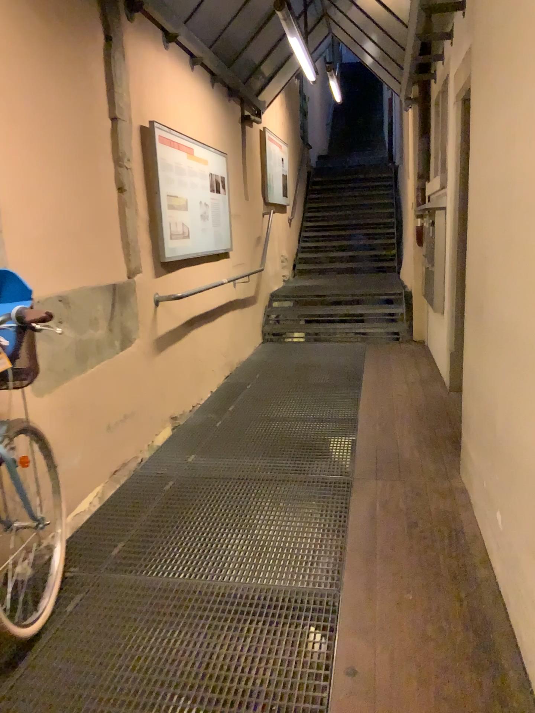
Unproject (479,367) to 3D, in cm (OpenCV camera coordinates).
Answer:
(84, 7, 233)

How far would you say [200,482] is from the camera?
313cm

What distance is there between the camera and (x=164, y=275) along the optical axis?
4.11 meters

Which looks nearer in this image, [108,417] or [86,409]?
[86,409]

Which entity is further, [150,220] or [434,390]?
[434,390]

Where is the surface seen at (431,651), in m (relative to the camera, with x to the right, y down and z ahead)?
(0.51, 0.93, 1.80)

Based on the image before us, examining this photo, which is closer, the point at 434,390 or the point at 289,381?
the point at 434,390

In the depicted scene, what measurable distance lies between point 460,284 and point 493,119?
105 inches

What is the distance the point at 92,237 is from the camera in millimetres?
3209

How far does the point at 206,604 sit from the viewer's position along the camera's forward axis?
2.09m

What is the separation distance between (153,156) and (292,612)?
117 inches

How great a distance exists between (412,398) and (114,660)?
3.07m

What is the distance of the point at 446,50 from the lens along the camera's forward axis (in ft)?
12.8

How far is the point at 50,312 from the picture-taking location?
7.82 ft

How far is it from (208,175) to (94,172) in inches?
73.2

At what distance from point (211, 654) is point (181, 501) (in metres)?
1.13

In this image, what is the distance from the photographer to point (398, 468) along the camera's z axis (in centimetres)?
318

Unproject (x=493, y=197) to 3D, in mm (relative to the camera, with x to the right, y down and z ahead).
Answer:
(808, -538, 2107)

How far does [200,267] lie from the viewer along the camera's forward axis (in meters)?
4.80

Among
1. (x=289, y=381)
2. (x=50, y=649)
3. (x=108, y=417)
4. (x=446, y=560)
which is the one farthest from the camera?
(x=289, y=381)

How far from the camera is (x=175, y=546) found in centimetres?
249

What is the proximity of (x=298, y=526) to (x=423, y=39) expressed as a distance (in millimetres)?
3637

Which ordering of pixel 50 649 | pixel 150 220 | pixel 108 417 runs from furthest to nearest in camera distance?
pixel 150 220 → pixel 108 417 → pixel 50 649
